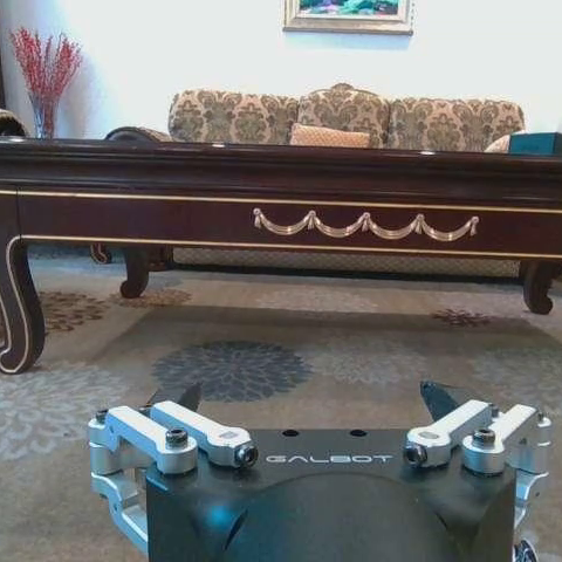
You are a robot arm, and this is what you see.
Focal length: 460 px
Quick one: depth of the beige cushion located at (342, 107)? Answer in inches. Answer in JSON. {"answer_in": 105.0}
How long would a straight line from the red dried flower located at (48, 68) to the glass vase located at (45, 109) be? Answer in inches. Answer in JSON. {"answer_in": 10.2}
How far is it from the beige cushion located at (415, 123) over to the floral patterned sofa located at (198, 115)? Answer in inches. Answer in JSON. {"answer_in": 49.4}
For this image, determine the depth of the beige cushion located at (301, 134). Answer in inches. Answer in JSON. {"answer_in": 103.2}
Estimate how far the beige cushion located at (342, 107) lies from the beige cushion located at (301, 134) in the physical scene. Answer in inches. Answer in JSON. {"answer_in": 11.8}
